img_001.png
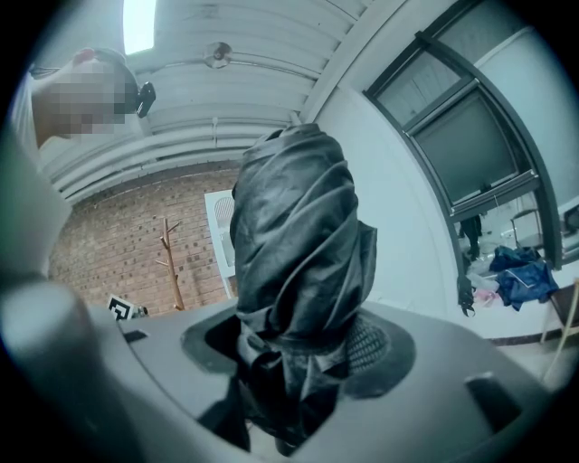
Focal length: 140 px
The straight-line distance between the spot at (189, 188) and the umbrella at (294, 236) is 156.6 cm.
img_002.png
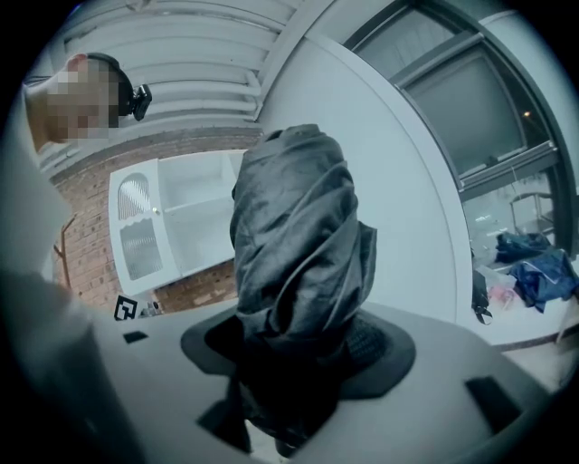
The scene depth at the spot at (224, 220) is 84.9 cm.
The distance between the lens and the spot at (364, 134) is 61.6 cm.
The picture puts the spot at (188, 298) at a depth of 67.1 cm.
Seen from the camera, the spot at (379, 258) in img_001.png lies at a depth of 112.3 cm.
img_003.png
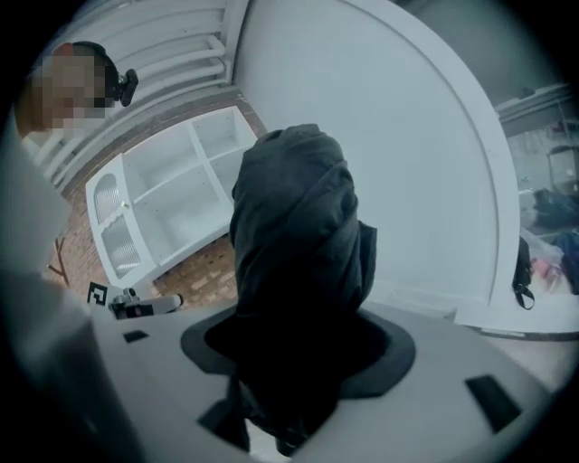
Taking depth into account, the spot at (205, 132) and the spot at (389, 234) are 118.5 cm apart.
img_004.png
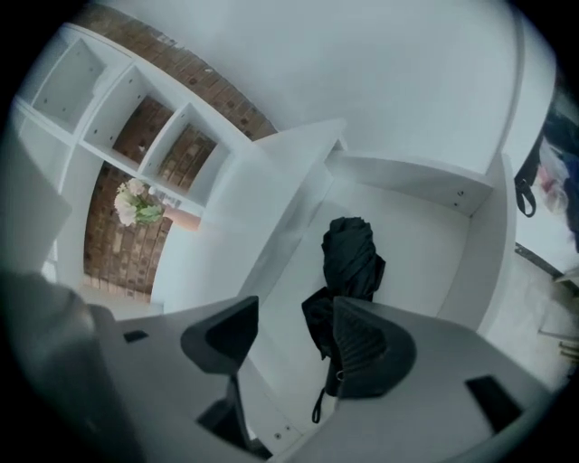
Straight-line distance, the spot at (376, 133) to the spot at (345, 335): 59.2 cm.
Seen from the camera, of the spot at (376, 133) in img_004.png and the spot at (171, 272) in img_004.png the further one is the spot at (171, 272) in img_004.png.
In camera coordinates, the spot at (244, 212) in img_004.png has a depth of 25.1 cm.
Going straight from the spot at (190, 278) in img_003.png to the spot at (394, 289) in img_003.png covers 104.5 cm.
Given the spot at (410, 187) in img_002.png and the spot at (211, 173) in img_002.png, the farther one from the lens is the spot at (211, 173) in img_002.png.
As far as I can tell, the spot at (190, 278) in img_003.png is 68.4 cm from the camera.
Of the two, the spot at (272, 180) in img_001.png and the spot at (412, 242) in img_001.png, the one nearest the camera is the spot at (272, 180) in img_001.png.
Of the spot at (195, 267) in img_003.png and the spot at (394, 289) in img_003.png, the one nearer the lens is the spot at (394, 289) in img_003.png.
